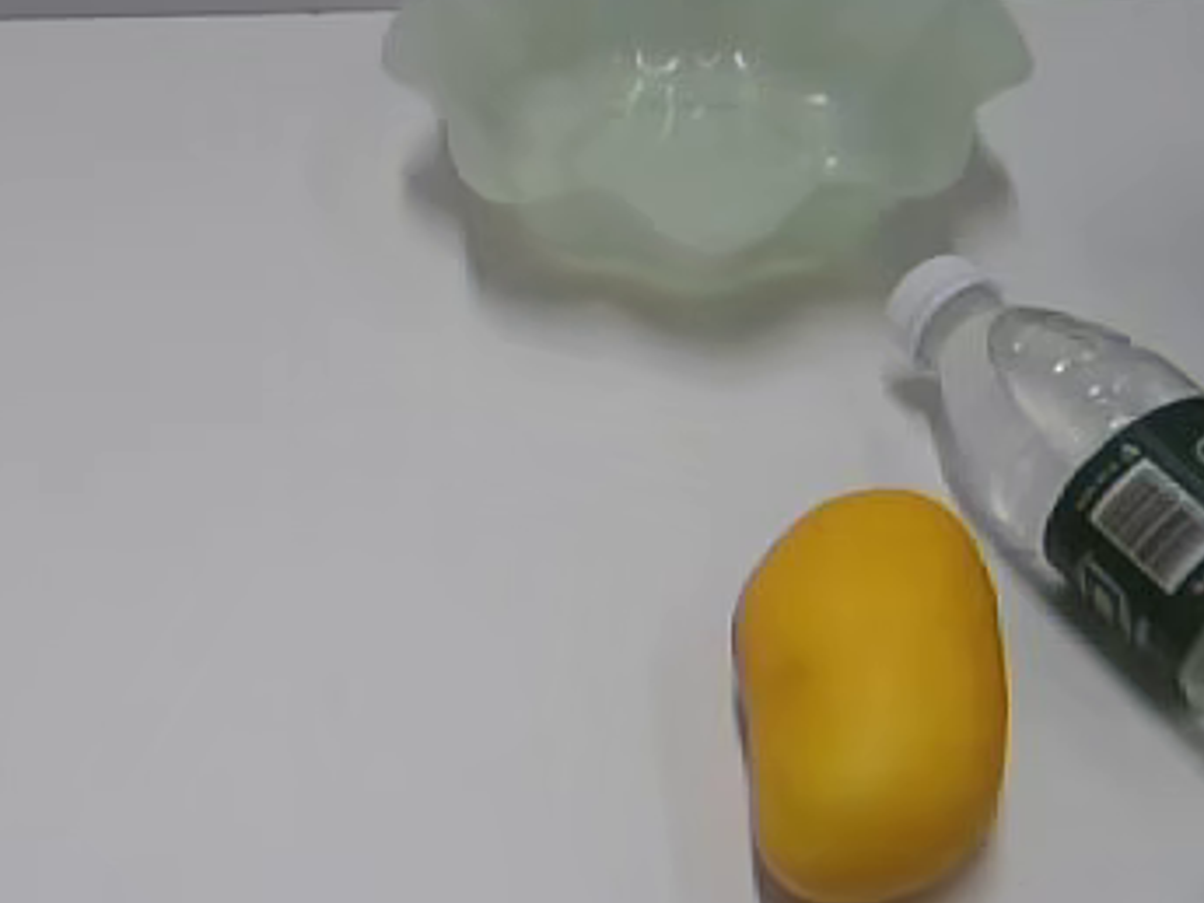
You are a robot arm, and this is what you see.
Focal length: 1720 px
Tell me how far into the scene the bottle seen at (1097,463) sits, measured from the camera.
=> Approximately 44.2 cm.
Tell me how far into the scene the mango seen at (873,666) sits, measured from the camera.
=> Approximately 39.3 cm.
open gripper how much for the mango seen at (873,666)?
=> Approximately 6.0 cm.
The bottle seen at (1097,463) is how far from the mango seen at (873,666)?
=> Approximately 9.8 cm.
